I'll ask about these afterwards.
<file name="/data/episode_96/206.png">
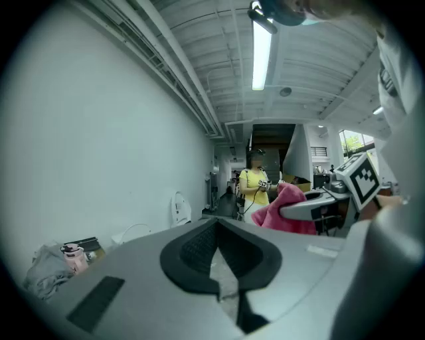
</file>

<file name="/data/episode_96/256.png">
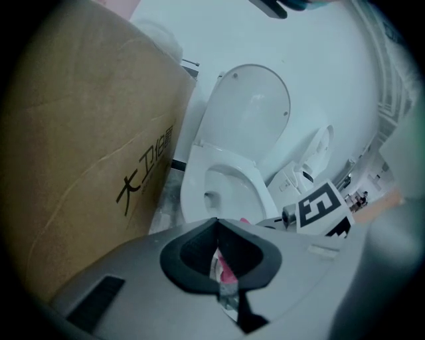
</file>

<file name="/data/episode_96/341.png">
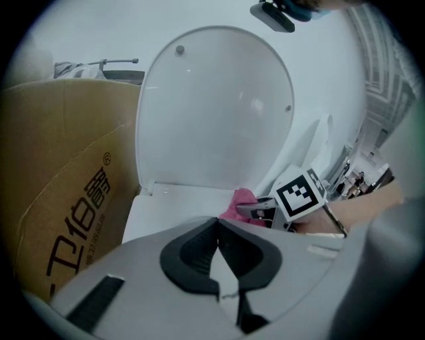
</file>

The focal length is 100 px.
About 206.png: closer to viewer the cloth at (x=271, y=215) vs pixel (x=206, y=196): The cloth at (x=271, y=215).
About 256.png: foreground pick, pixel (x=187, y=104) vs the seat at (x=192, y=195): The seat at (x=192, y=195).
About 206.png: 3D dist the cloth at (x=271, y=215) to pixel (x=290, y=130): 339.0 cm.
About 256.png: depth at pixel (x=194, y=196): 24.1 cm.
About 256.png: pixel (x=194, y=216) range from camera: 20.0 cm.
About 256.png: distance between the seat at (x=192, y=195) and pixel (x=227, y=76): 40.8 cm.
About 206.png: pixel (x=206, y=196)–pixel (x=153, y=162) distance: 204.4 cm.
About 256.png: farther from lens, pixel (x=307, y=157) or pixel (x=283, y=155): Pixel (x=283, y=155).
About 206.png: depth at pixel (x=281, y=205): 16.5 cm.
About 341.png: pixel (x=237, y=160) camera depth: 25.8 cm.
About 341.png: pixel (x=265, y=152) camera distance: 26.3 cm.
